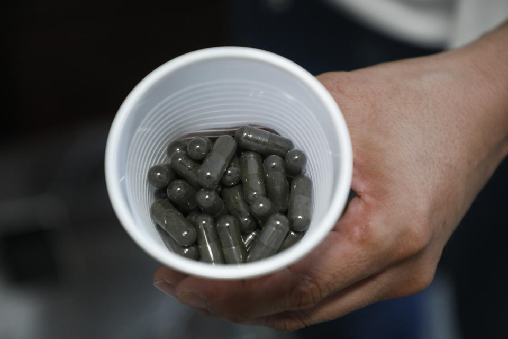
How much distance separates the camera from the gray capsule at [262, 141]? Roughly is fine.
Approx. 20 cm

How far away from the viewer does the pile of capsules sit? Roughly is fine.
Approx. 21 cm

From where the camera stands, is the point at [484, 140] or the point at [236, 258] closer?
The point at [236, 258]

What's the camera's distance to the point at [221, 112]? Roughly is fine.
Approx. 21 cm

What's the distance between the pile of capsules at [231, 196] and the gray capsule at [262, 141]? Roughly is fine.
Approx. 2 cm

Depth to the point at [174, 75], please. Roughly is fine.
Approx. 18 cm

